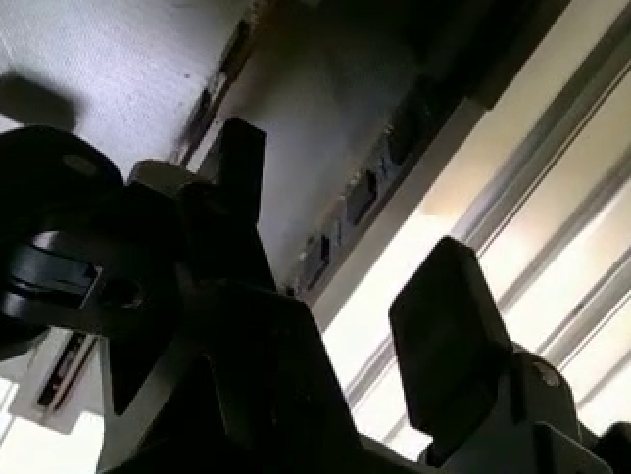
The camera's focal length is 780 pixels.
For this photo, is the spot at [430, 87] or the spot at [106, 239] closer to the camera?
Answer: the spot at [106, 239]
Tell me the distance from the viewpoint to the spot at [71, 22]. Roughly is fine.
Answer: around 150 millimetres
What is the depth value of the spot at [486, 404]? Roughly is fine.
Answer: around 118 millimetres
